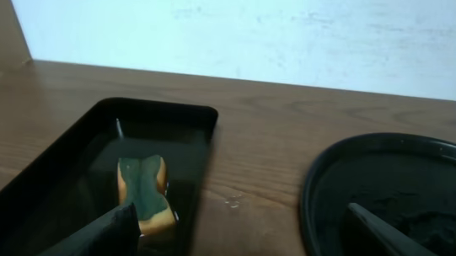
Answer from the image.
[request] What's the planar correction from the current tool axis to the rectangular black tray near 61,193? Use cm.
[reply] Left: 20.8 cm, then down: 14.3 cm.
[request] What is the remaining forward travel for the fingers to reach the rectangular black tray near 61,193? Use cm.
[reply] 17.6 cm.
